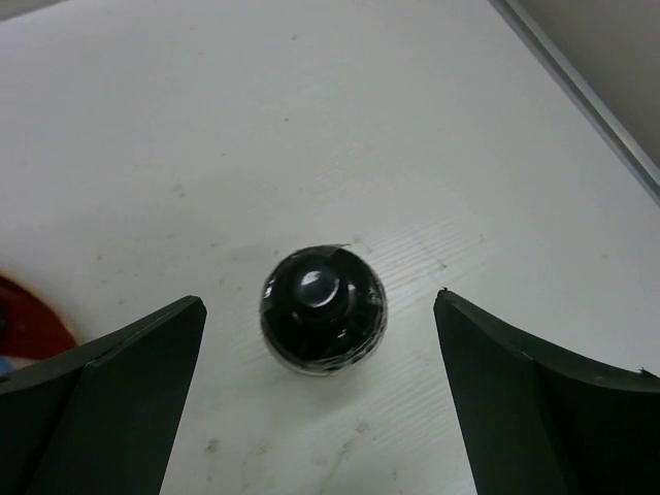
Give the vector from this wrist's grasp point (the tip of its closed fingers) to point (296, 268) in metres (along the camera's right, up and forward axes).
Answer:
(-0.008, 0.013, 0.006)

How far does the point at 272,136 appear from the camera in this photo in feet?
1.10

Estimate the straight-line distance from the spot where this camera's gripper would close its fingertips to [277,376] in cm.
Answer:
14.5

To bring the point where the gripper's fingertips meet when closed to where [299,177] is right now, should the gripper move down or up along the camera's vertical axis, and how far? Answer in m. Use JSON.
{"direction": "up", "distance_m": 0.078}

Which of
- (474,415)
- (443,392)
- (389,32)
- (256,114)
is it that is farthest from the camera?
(389,32)

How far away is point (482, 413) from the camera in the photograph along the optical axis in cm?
10.4

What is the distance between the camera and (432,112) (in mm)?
345

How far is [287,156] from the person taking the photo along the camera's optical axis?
33.0cm

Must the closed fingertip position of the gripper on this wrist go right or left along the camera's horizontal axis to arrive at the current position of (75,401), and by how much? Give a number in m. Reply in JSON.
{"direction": "left", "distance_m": 0.043}

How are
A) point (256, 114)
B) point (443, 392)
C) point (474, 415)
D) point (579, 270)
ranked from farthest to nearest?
point (256, 114), point (579, 270), point (443, 392), point (474, 415)

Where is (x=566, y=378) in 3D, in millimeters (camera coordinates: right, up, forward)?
(41, -22, 70)

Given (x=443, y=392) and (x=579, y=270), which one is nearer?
(x=443, y=392)

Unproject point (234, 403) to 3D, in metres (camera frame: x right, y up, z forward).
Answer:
(-0.065, -0.101, 0.269)

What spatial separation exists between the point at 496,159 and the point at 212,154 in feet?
0.76

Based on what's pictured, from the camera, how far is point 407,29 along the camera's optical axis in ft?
1.23

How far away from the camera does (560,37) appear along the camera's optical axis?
39.3cm

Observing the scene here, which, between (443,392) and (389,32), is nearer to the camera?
(443,392)

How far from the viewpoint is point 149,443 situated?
0.343ft

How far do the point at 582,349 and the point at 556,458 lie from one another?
0.26 meters

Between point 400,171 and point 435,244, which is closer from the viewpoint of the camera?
point 435,244

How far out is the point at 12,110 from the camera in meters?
0.34

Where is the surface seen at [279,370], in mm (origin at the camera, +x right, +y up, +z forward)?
(-35, -81, 276)

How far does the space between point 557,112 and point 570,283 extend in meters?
0.15

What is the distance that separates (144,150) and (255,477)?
0.858 feet

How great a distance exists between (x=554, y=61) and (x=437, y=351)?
0.977 feet

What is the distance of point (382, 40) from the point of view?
371mm

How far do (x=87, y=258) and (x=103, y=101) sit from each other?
14.3 cm
